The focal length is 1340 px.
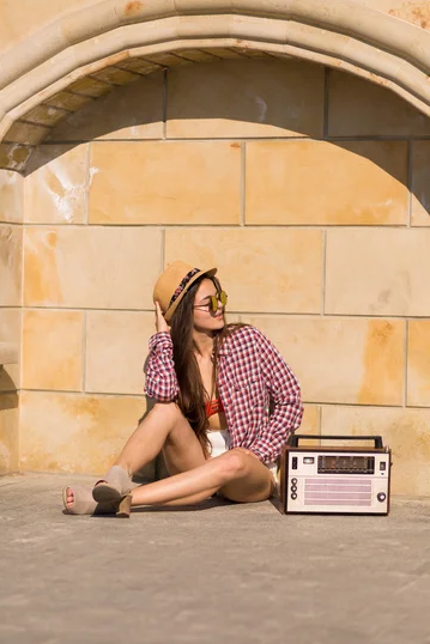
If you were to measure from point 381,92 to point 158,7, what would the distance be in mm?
1291

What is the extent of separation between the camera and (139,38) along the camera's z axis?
23.8ft

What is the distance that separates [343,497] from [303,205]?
5.73ft

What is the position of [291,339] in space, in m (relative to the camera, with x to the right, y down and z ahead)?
(0.43, 0.10, 7.49)

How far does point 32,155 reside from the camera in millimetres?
7990

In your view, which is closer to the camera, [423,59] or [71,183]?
[423,59]

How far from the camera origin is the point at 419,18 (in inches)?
266

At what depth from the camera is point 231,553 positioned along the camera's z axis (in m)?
5.67

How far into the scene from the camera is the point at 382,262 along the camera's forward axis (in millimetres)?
7335

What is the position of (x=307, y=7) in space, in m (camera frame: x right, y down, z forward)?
(0.47, -1.61, 6.90)

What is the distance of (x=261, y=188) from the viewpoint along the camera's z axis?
7.54 m

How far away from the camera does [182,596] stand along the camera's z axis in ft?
15.9

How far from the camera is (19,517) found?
6489mm

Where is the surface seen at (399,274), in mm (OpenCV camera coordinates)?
(1004, -258, 7307)

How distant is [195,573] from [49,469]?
112 inches

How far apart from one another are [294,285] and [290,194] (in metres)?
0.51

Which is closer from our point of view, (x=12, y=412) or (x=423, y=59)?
(x=423, y=59)

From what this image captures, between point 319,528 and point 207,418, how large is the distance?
101 cm

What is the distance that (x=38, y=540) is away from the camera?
5.90m

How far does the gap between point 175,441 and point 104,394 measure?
3.77ft
